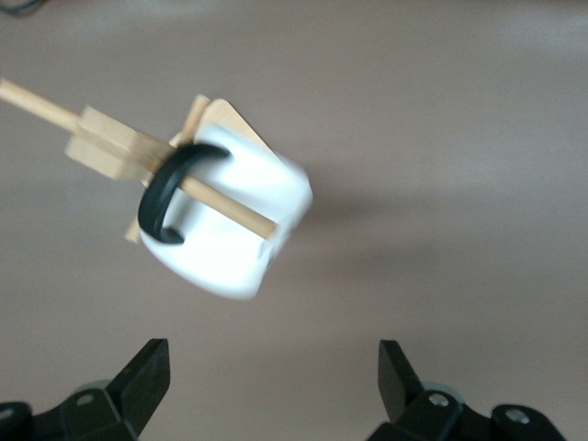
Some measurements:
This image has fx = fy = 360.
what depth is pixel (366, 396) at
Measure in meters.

0.532

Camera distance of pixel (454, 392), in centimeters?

53.9

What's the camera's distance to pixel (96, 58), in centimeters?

48.0

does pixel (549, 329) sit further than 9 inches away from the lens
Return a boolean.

True

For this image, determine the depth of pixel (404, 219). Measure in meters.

0.517

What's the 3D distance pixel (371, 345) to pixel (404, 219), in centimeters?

19.4

